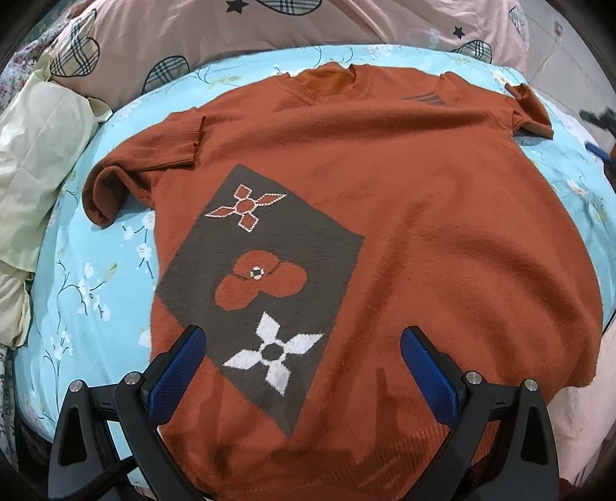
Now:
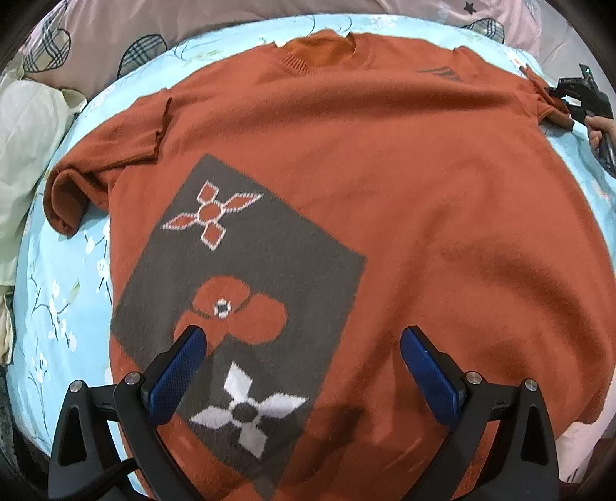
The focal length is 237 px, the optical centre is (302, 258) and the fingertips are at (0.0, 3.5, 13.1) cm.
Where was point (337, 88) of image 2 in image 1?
[341, 115]
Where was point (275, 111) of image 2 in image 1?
[293, 133]
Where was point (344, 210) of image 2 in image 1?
[348, 206]
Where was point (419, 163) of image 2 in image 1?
[404, 172]
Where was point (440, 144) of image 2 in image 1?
[422, 157]
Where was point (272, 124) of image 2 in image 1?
[291, 143]
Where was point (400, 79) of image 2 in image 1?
[391, 106]
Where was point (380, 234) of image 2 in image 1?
[374, 221]
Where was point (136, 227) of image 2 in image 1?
[182, 215]
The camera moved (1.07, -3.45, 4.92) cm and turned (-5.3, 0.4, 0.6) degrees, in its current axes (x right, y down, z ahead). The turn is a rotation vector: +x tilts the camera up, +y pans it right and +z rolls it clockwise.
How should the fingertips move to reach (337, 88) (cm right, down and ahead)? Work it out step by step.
In image 1: (341, 115)
Lens distortion: too large to triangulate
Depth by eye ≈ 17.1 cm
Right of the camera ≈ 3.1 cm
Down from the camera ≈ -15.2 cm
Offset = (right, down, depth) - fingertips = (3.1, -15.2, 17.1) - (0.0, 3.5, 13.1) = (3.1, -18.7, 4.0) cm
Would closing now pinch that exact spot? no
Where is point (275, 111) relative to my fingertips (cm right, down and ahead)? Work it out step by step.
In image 1: (293, 133)
Lens distortion: too large to triangulate
Depth by eye ≈ 17.9 cm
Right of the camera ≈ -2.4 cm
Down from the camera ≈ -12.9 cm
Offset = (right, down, depth) - fingertips = (-2.4, -12.9, 17.9) - (0.0, 3.5, 13.1) = (-2.4, -16.4, 4.8) cm
Would closing now pinch that exact spot? no
